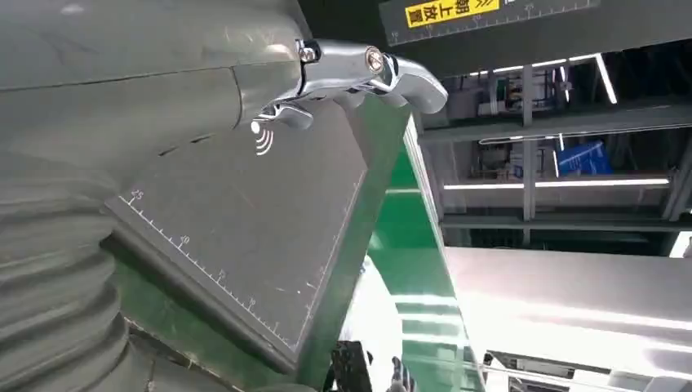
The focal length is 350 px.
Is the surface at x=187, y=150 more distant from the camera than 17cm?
Yep
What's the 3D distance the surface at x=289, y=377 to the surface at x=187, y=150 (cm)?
28.3
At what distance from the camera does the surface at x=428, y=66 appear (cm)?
39.3
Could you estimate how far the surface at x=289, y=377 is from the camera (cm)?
39.6
